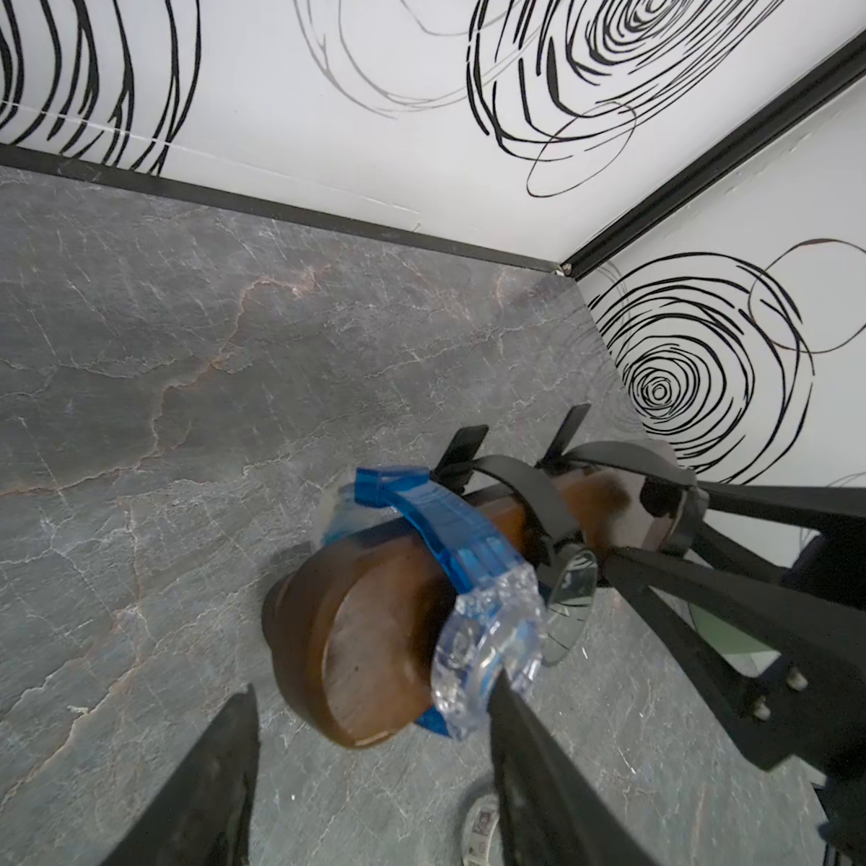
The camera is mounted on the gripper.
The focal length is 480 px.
Q1. Sighting down the gripper, is the blue watch near [488, 644] within 40 mm of that line? Return a boolean.
A1. true

Q2. How far forward along the tool axis does the blue watch near [488, 644] sit relative to the gripper's fingertips? Answer in a sentence.
A2. I'd say 22 mm.

